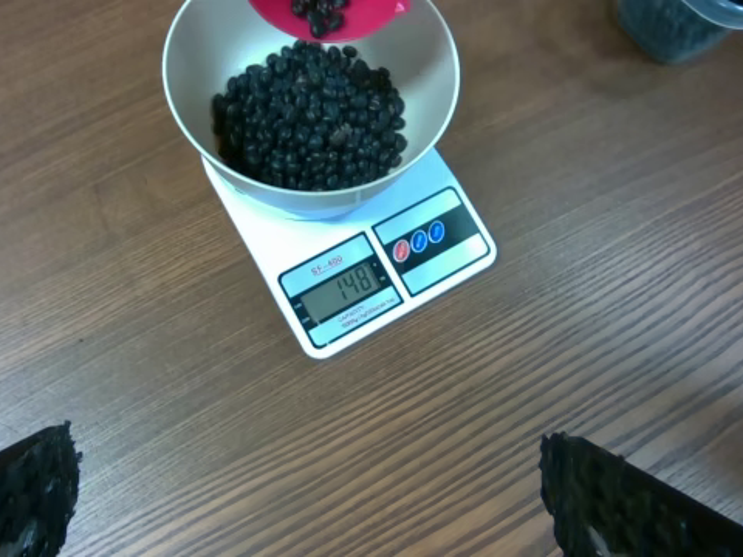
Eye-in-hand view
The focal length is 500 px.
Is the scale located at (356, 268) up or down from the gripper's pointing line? down
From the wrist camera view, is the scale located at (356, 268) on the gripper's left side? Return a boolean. false
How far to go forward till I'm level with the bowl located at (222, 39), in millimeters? 284 millimeters
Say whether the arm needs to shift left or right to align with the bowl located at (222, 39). left
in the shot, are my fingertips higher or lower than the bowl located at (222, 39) lower
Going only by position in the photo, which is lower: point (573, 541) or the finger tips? point (573, 541)
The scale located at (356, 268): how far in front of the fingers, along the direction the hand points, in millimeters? 234 millimeters
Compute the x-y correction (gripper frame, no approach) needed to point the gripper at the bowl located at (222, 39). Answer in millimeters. left by 65 millimeters and up by 70 millimeters
